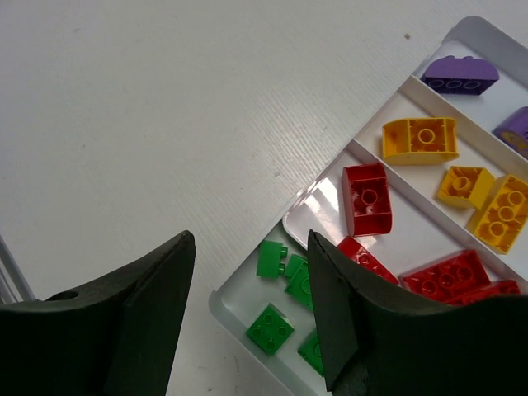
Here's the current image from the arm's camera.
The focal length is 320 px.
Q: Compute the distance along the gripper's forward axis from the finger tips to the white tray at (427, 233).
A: 9 centimetres
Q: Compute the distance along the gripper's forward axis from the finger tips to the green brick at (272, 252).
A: 7 centimetres
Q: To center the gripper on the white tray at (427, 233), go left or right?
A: right
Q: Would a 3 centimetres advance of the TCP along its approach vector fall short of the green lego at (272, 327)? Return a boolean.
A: false
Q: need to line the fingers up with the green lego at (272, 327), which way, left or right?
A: right
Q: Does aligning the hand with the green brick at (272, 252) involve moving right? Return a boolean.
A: true
